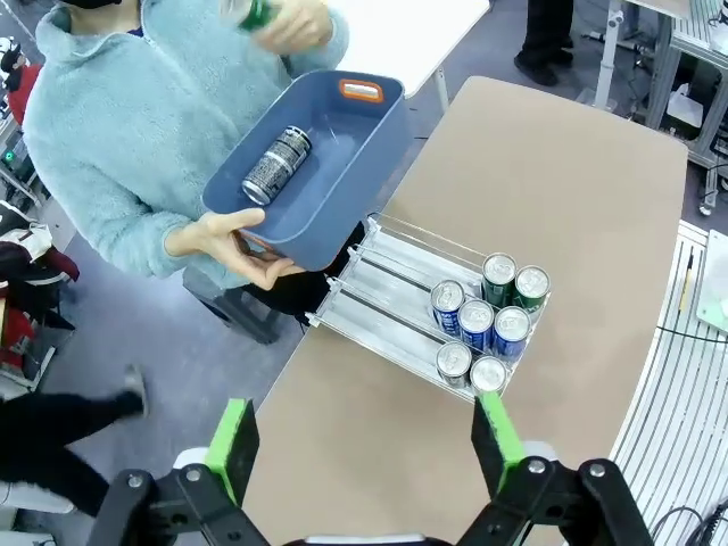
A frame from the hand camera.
> Tell me if the dark can @ (281, 159) would slide into a 10 cm opening without touching the sides.
yes
> Work out how far the green can @ (531, 279) is from the blue beverage can @ (448, 295). Measure in centimeters. No need to be exact. Just the number.
13
